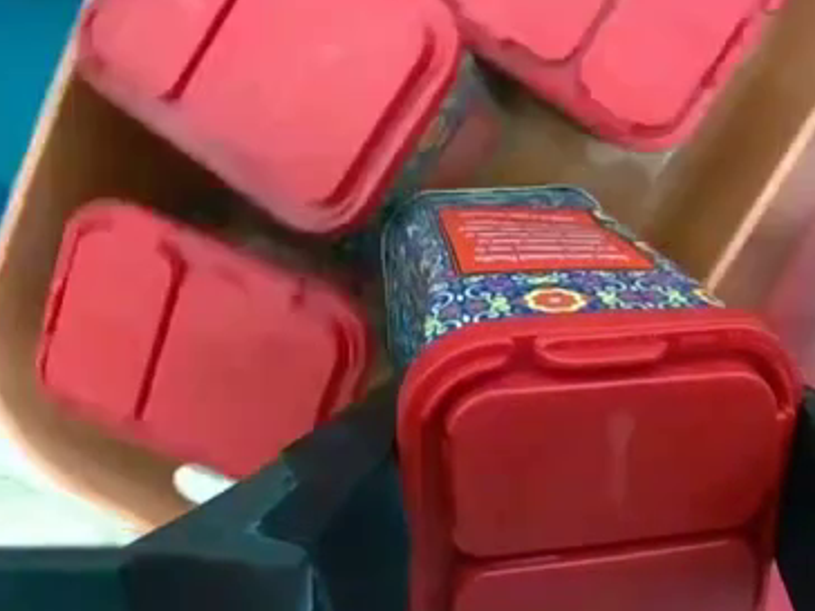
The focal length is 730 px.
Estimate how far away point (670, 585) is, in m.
0.082
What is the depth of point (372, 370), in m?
0.151
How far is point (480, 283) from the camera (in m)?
0.091
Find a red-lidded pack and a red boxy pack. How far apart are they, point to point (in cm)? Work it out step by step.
Red-lidded pack: at (204, 350), depth: about 14.9 cm
Red boxy pack: at (274, 48), depth: about 13.0 cm
Gap across the image: about 6.0 cm
Depth gap = 14.9 - 13.0 = 1.9 cm
Straight-line distance = sqrt(gap across the image^2 + depth gap^2) = sqrt(6.0^2 + 1.9^2) = 6.3 cm
